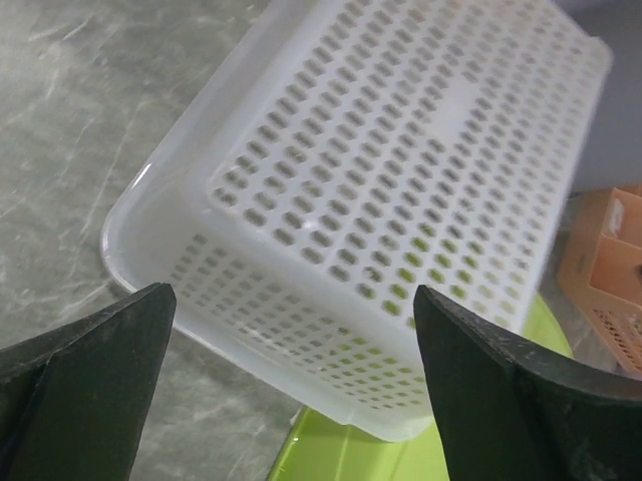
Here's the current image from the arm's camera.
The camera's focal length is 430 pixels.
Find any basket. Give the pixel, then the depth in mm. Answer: (389,180), 228 millimetres
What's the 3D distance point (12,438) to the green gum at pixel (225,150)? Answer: Not in frame
